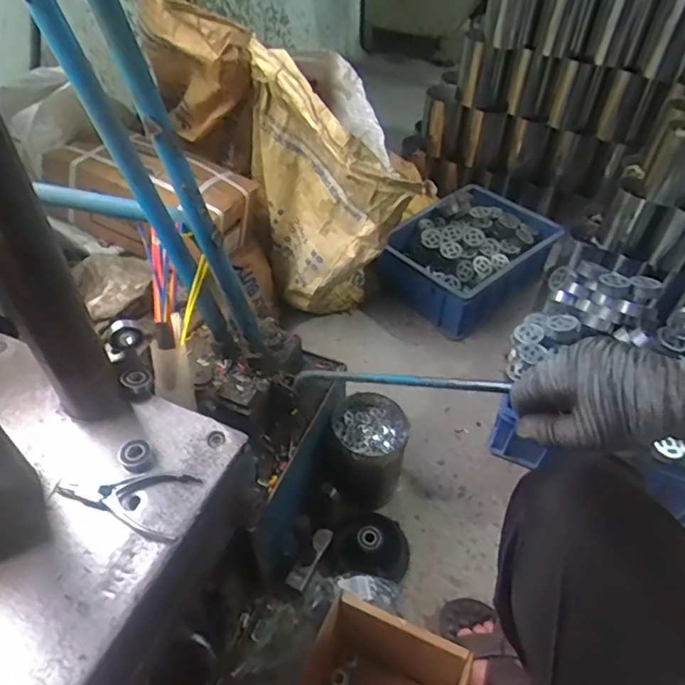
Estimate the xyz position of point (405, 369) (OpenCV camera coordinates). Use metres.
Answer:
(0.149, 0.063, 1.299)

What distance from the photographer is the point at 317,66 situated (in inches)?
44.25

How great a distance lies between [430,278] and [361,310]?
0.218 metres

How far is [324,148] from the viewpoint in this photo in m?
1.020

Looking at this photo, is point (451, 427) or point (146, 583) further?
point (451, 427)

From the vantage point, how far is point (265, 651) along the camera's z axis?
0.875m

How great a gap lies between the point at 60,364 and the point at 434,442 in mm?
780

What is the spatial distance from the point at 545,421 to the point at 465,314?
94.6 cm

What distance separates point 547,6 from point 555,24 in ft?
0.163

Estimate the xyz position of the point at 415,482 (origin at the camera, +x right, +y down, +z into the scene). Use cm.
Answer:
(14.5, 27.8, 109.2)

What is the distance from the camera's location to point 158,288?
715mm

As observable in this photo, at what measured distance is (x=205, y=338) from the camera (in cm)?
84.3

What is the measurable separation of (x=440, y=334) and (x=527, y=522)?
87.2 centimetres

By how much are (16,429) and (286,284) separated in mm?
794

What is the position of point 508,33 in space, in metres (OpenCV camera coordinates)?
(0.423, -0.789, 1.401)

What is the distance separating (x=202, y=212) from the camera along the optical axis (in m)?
0.607

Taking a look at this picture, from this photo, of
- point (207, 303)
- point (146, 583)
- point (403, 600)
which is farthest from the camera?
point (403, 600)

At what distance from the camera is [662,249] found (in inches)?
45.38

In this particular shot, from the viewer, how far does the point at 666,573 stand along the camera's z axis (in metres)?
0.507

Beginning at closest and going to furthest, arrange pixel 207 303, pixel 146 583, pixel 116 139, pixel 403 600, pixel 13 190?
1. pixel 13 190
2. pixel 146 583
3. pixel 116 139
4. pixel 207 303
5. pixel 403 600

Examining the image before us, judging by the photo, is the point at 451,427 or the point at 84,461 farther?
the point at 451,427

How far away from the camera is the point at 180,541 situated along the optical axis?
0.536m
